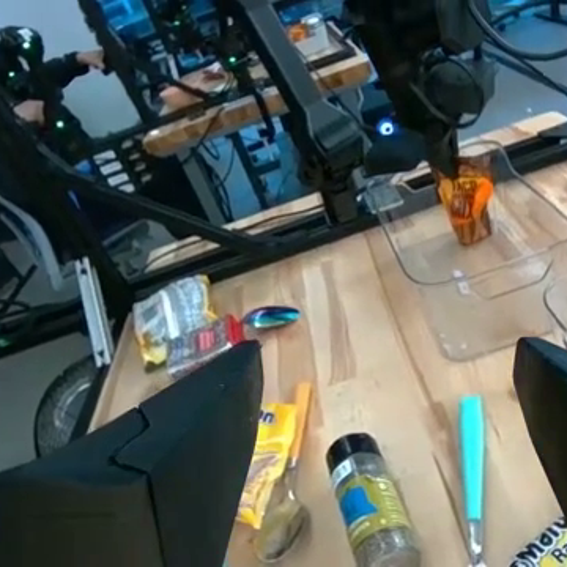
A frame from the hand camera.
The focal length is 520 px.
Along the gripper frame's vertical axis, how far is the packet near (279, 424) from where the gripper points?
9.1 inches down.
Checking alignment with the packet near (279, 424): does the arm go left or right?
Left.
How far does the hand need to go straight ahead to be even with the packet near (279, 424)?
11.6 inches.
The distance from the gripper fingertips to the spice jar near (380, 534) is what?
10.8 inches.
